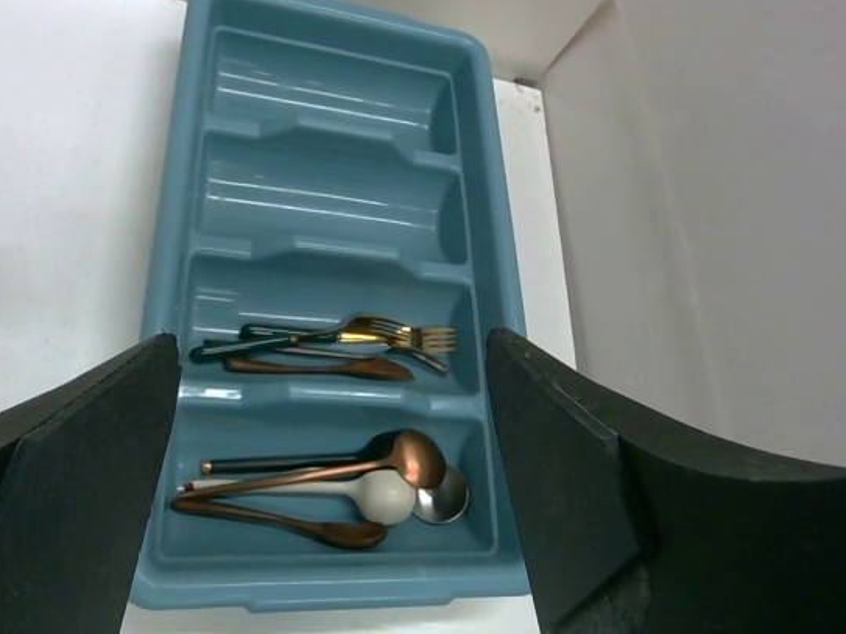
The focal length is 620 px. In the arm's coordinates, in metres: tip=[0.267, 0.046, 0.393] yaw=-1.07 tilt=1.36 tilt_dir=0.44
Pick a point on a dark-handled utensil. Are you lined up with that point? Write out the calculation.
Dark-handled utensil: at (373, 368)
Going straight down, the gripper lands at: (214, 505)
Error right in the picture ≈ 0.124 m
Error up in the picture ≈ 0.114 m
Picture right, in the arm's axes = (cos(yaw), sin(yaw)) = (cos(-1.07), sin(-1.07)) = (0.480, -0.877)
Picture up, in the arm's axes = (-sin(yaw), cos(yaw)) = (0.877, 0.480)
Move = error right × picture right + error up × picture up = 0.124 × (0.480, -0.877) + 0.114 × (0.877, 0.480) = (0.159, -0.054) m
New position = tip + move = (0.267, 0.046) + (0.159, -0.054) = (0.426, -0.008) m
Length of the move = √(0.159² + (-0.054)²) = 0.168 m
Lined up (within 0.02 m)? 0.168 ≥ 0.02, so no
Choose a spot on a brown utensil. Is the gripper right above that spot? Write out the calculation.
Brown utensil: at (356, 536)
Going straight down, the gripper lands at: (214, 505)
Error right in the picture ≈ 0.103 m
Error up in the picture ≈ -0.021 m
Picture right, in the arm's axes = (cos(yaw), sin(yaw)) = (cos(-1.07), sin(-1.07)) = (0.480, -0.877)
Picture up, in the arm's axes = (-sin(yaw), cos(yaw)) = (0.877, 0.480)
Move = error right × picture right + error up × picture up = 0.103 × (0.480, -0.877) + (-0.021) × (0.877, 0.480) = (0.031, -0.100) m
New position = tip + move = (0.267, 0.046) + (0.031, -0.100) = (0.298, -0.054) m
Length of the move = √(0.031² + (-0.100)²) = 0.105 m
Lined up (within 0.02 m)? 0.105 ≥ 0.02, so no
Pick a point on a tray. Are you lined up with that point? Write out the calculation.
Tray: at (335, 181)
Going straight down, the gripper lands at: (214, 505)
Error right in the picture ≈ 0.085 m
Error up in the picture ≈ 0.289 m
Picture right, in the arm's axes = (cos(yaw), sin(yaw)) = (cos(-1.07), sin(-1.07)) = (0.480, -0.877)
Picture up, in the arm's axes = (-sin(yaw), cos(yaw)) = (0.877, 0.480)
Move = error right × picture right + error up × picture up = 0.085 × (0.480, -0.877) + 0.289 × (0.877, 0.480) = (0.294, 0.064) m
New position = tip + move = (0.267, 0.046) + (0.294, 0.064) = (0.561, 0.110) m
Length of the move = √(0.294² + 0.064²) = 0.301 m
Lined up (within 0.02 m)? 0.301 ≥ 0.02, so no
